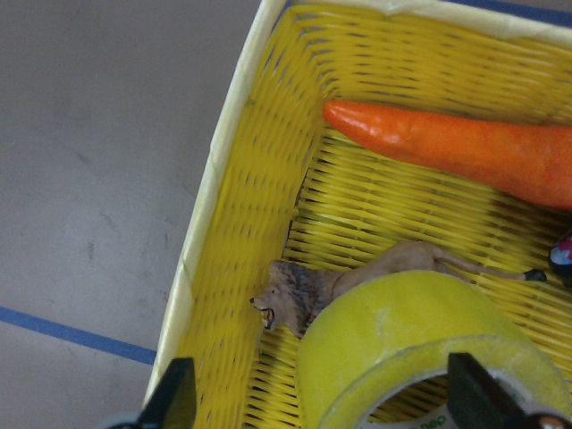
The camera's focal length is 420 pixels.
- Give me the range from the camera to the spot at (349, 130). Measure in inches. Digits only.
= 8.0
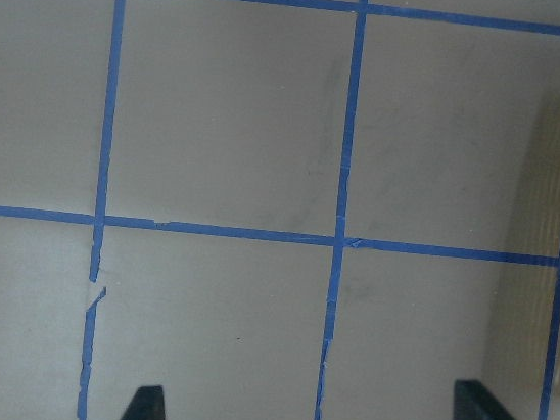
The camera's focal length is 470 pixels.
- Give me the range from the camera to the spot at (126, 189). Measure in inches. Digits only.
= 18.6
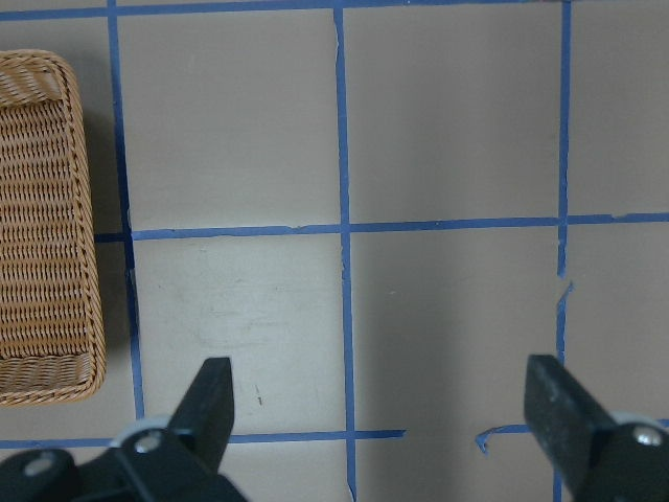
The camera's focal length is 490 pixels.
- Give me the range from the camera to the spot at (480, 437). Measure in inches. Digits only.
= 22.0
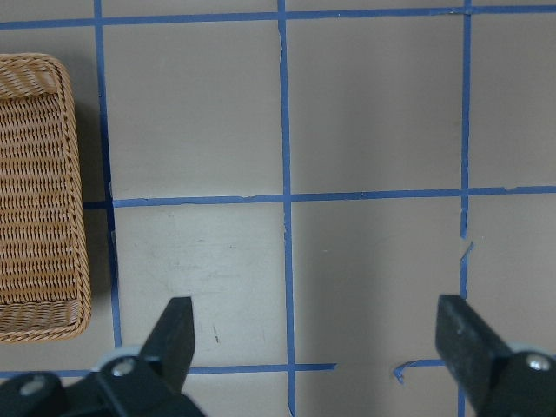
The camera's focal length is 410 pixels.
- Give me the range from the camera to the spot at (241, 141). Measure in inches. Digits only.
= 21.2
